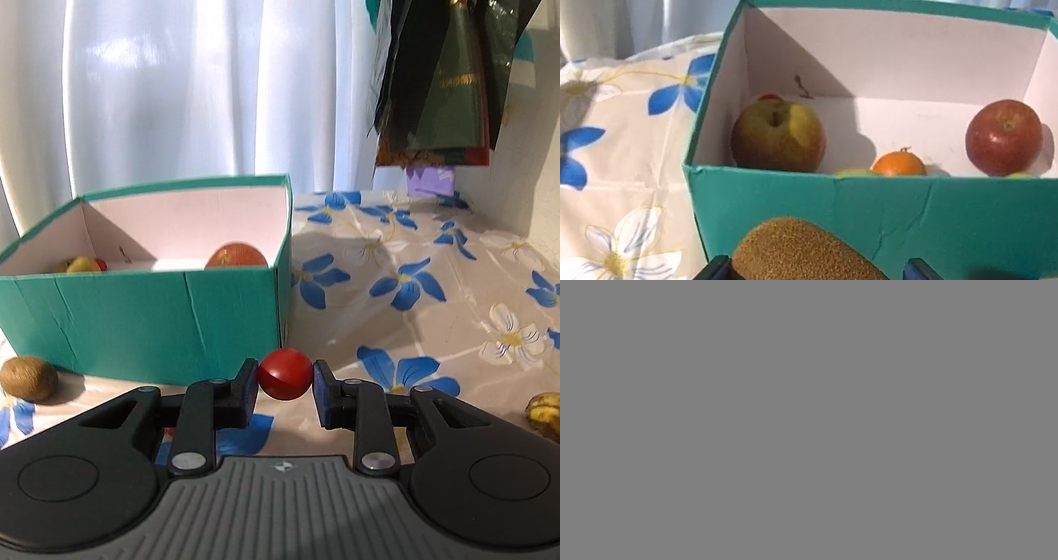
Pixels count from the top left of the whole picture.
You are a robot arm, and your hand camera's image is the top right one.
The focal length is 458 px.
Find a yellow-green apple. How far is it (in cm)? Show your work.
Position in the image: (778, 136)
Opposite edges: (731, 129), (825, 136)
Span in the image = √((825 − 731)² + (136 − 129)²) = 94 px
True span ≈ 6.7 cm
Distance = focal length × true span / span in the image = 458 × 6.7 / 94 = 32.6 cm
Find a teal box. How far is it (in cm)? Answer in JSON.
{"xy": [914, 224], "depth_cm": 24.2}
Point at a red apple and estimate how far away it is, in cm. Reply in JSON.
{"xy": [1003, 136], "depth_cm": 33.7}
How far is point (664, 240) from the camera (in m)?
0.313
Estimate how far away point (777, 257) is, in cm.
13.2
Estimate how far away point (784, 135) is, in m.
0.314
